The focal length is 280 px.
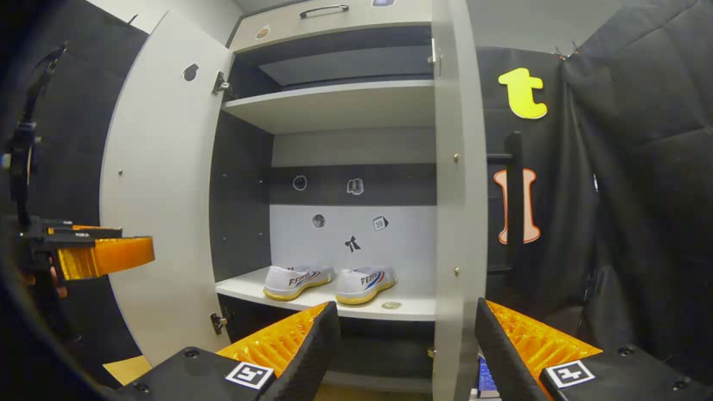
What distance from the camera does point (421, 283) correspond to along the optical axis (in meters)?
0.601

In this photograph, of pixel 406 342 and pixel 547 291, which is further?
pixel 547 291

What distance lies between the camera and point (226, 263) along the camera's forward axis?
0.574 metres

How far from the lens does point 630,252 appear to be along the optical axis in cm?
53.6

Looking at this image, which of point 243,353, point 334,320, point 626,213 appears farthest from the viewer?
point 626,213

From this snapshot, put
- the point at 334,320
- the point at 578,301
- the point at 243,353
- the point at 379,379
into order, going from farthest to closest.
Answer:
1. the point at 578,301
2. the point at 379,379
3. the point at 334,320
4. the point at 243,353

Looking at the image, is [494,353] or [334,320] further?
[334,320]

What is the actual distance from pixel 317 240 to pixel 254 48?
1.900 ft

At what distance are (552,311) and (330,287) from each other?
92.4cm

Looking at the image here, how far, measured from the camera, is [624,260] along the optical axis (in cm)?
56.8

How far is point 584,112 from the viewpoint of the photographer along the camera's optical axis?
764mm

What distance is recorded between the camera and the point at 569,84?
0.844m

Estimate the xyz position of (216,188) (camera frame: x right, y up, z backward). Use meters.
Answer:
(-0.315, 0.028, -0.552)

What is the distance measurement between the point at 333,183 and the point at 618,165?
936 mm

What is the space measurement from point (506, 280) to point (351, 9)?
1.119 meters

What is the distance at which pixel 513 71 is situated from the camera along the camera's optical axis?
0.941 metres

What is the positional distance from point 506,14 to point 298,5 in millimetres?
1113

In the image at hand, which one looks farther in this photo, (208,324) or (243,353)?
(208,324)

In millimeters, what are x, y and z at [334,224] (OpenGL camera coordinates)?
(-59, -70, -720)

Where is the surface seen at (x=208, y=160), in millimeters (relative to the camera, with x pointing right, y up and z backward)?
(-321, 90, -519)

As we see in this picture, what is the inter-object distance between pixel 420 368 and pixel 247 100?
0.741 m

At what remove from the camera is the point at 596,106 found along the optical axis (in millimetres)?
671

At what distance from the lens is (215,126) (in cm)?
52.9
